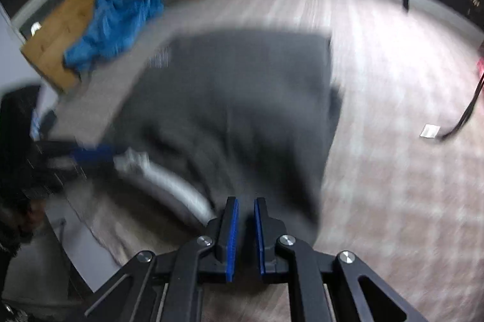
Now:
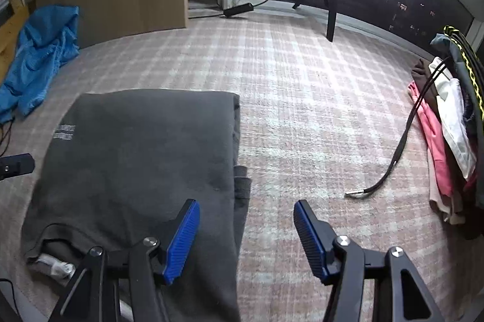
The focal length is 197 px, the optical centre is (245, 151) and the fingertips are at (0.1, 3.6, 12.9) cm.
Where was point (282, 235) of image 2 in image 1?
[366, 153]
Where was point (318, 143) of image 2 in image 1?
[397, 89]
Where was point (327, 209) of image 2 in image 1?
[405, 143]
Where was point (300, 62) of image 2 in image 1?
[380, 27]
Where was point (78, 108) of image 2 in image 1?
[177, 41]
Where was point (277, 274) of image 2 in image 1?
[359, 186]
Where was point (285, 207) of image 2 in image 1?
[369, 132]
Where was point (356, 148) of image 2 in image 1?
[430, 101]
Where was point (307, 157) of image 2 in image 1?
[388, 98]
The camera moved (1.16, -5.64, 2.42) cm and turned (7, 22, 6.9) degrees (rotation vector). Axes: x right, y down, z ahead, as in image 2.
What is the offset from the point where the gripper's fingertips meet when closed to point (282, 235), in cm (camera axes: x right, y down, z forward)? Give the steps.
Match in image 1: (366, 153)
Lens distortion: too large to triangulate
Estimated depth ~ 15.7 cm
Right of the camera ~ 3.2 cm
Down from the camera ~ 7.3 cm
From the fingertips = (right, down, depth) - fingertips = (3.2, 7.3, 15.7) - (0.1, 3.6, 12.9) = (3.1, 3.7, 2.8) cm
Between the fingers? no
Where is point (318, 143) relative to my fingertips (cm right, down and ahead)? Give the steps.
Match in image 1: (397, 89)
Lens distortion: too large to triangulate
Estimated depth ~ 20.7 cm
Right of the camera ~ 8.0 cm
Down from the camera ~ -0.9 cm
From the fingertips = (right, down, depth) - fingertips = (8.0, -0.9, 20.7) - (0.1, 3.6, 12.9) = (7.9, -4.5, 7.8) cm
Between the fingers? no
